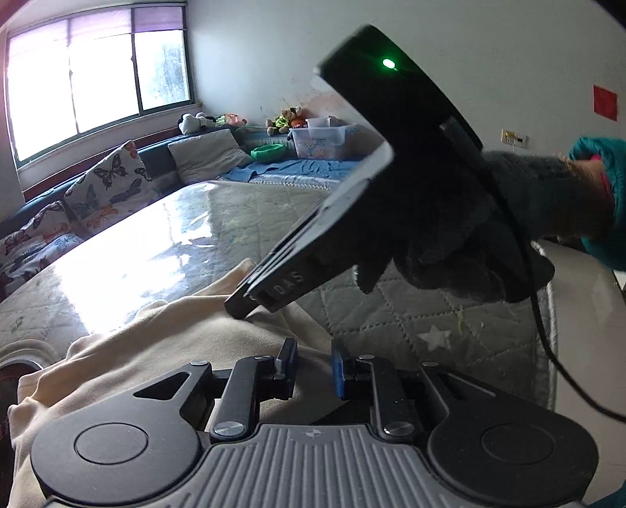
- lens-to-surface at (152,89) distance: 2207 millimeters
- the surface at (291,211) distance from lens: 415 millimeters
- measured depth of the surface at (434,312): 217 millimeters
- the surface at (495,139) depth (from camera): 1445 millimeters
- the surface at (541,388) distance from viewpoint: 141 millimeters
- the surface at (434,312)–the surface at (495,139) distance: 1854 millimeters
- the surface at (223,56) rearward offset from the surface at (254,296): 1991 millimeters
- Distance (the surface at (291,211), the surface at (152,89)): 3061 millimeters
